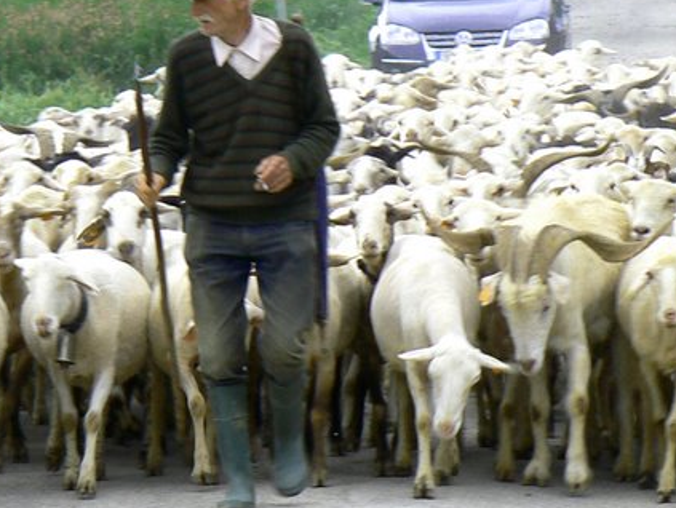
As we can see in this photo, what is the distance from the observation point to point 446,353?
32.9ft

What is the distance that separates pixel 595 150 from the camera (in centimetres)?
1370

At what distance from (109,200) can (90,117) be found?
16.3 feet

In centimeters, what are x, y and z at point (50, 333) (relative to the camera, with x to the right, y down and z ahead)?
(-122, 34, 1029)

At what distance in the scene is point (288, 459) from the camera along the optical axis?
32.3 ft

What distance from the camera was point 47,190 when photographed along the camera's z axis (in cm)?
1260

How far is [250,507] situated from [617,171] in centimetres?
414

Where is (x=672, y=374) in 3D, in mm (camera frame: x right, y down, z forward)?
(1482, 536, 10683)

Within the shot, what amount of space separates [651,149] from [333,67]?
6.89m

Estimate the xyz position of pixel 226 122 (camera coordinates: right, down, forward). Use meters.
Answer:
(-0.44, -0.52, 9.52)

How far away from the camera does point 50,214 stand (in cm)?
1201

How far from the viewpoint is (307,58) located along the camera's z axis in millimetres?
9516

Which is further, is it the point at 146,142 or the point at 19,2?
the point at 19,2

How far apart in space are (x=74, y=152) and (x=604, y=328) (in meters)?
4.78

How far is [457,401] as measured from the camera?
10.0m

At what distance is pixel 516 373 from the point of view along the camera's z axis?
10.4 m

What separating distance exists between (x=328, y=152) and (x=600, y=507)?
1.85 m

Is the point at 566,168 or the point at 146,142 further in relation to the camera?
the point at 566,168

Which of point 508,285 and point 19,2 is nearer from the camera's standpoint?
point 508,285

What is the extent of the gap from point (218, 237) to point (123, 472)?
67.6 inches

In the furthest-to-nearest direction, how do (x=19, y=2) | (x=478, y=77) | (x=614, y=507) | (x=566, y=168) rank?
(x=19, y=2) > (x=478, y=77) > (x=566, y=168) > (x=614, y=507)

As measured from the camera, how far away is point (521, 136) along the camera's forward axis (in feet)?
51.3

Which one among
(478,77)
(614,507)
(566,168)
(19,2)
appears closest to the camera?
(614,507)
